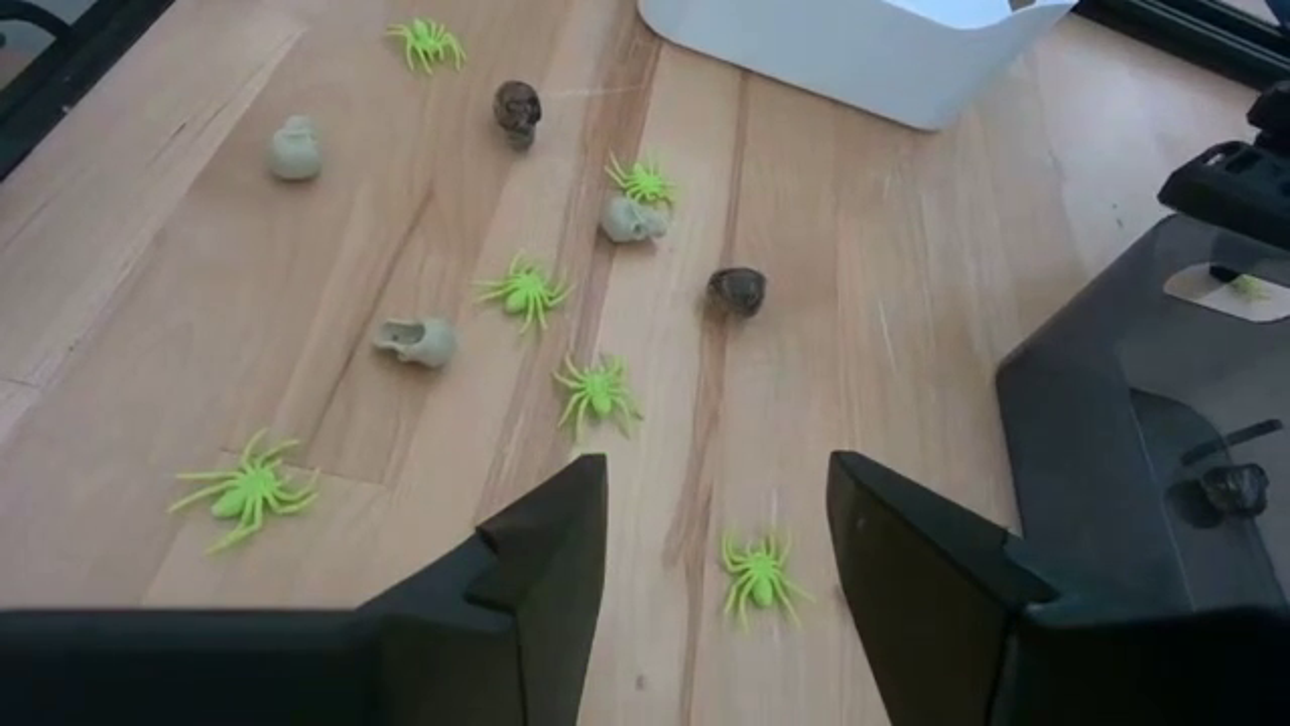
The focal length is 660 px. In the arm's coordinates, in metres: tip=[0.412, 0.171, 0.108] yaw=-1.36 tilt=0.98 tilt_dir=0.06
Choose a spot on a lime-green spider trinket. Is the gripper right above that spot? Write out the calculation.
Lime-green spider trinket: at (762, 585)
Where the gripper would land: (612, 617)
Offset right in the picture ≈ 0.046 m
Offset up in the picture ≈ 0.012 m
Picture right, in the arm's axes = (cos(yaw), sin(yaw)) = (cos(-1.36), sin(-1.36)) = (0.209, -0.978)
Picture up, in the arm's axes = (-sin(yaw), cos(yaw)) = (0.978, 0.209)
Move = offset right × picture right + offset up × picture up = 0.046 × (0.209, -0.978) + 0.012 × (0.978, 0.209) = (0.021, -0.042) m
Goal = tip + move = (0.412, 0.171) + (0.021, -0.042) = (0.433, 0.129) m
Length of the move = √(0.021² + (-0.042)²) = 0.047 m
Lined up (within 0.02 m)? 0.047 ≥ 0.02, so no
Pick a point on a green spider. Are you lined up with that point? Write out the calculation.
Green spider: at (252, 491)
Where the gripper would land: (612, 617)
Offset right in the picture ≈ -0.100 m
Offset up in the picture ≈ 0.024 m
Picture right, in the arm's axes = (cos(yaw), sin(yaw)) = (cos(-1.36), sin(-1.36)) = (0.209, -0.978)
Picture up, in the arm's axes = (-sin(yaw), cos(yaw)) = (0.978, 0.209)
Move = offset right × picture right + offset up × picture up = -0.100 × (0.209, -0.978) + 0.024 × (0.978, 0.209) = (0.003, 0.103) m
Goal = tip + move = (0.412, 0.171) + (0.003, 0.103) = (0.415, 0.274) m
Length of the move = √(0.003² + 0.103²) = 0.103 m
Lined up (within 0.02 m)? 0.103 ≥ 0.02, so no
